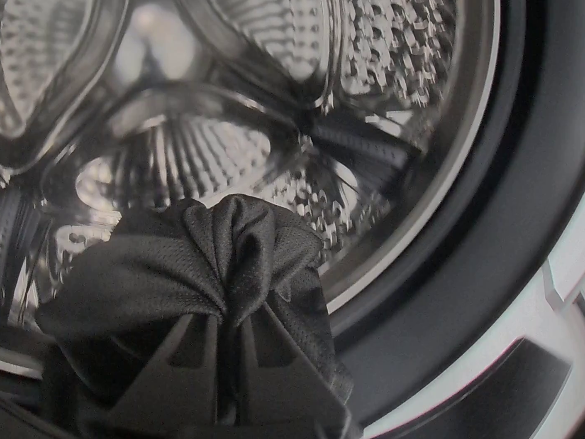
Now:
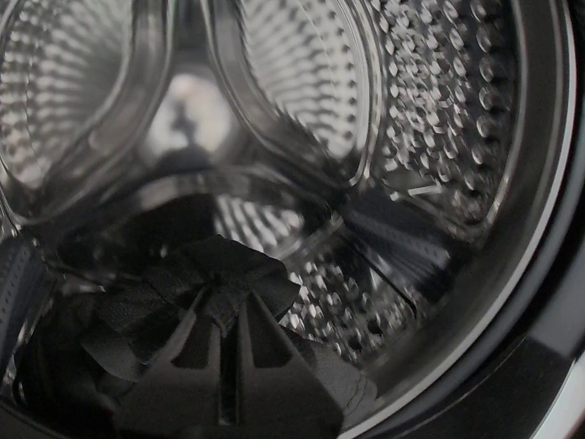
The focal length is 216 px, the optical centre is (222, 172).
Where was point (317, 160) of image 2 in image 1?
[283, 83]
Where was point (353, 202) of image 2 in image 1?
[319, 121]
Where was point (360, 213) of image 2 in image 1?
[326, 129]
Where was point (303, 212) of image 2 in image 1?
[272, 133]
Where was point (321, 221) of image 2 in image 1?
[290, 140]
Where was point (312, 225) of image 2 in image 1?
[281, 144]
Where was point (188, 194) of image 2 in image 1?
[160, 119]
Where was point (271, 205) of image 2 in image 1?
[240, 127]
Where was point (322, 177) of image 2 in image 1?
[288, 99]
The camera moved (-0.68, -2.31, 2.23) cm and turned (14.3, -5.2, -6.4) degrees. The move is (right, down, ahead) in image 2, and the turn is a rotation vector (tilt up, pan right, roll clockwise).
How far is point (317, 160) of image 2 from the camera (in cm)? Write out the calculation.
Match in image 1: (283, 83)
Lens distortion: too large to triangulate
Depth ~ 25.4 cm
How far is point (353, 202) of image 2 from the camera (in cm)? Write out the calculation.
Match in image 1: (319, 121)
Lens distortion: too large to triangulate
Depth ~ 25.8 cm
